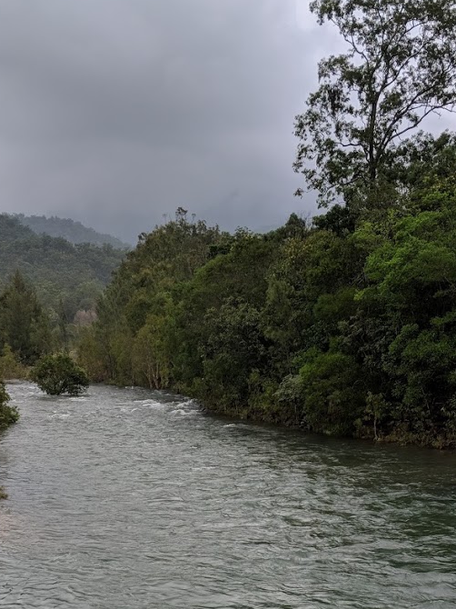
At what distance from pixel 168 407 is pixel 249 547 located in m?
43.6

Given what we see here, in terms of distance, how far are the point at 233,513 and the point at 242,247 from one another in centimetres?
3764

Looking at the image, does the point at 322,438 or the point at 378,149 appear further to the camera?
the point at 378,149

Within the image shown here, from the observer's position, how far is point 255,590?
15542mm

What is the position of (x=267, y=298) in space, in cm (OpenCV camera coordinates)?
(242, -28, 5077)

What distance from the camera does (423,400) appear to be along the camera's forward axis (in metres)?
36.7

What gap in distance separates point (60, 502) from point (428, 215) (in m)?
22.2

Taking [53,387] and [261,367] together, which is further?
[53,387]

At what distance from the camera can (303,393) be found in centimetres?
4248

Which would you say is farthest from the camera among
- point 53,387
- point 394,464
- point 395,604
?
point 53,387

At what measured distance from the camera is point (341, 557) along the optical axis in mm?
17701

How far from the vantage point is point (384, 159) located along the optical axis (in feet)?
178

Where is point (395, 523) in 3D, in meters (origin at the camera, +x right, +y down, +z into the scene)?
(4.36, 5.66, 20.85)

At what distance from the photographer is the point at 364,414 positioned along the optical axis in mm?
39186

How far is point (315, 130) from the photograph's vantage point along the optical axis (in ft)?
178

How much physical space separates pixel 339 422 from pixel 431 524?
19449 mm

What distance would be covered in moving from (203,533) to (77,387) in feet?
194

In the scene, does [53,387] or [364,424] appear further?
[53,387]

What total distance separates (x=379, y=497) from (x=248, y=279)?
35273mm

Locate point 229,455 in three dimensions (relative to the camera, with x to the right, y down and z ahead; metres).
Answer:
(0.06, 6.41, 34.54)

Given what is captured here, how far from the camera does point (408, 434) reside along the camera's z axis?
36541 mm

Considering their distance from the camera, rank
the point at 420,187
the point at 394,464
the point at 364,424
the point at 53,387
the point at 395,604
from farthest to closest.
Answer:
1. the point at 53,387
2. the point at 420,187
3. the point at 364,424
4. the point at 394,464
5. the point at 395,604

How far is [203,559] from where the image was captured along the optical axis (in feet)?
58.5
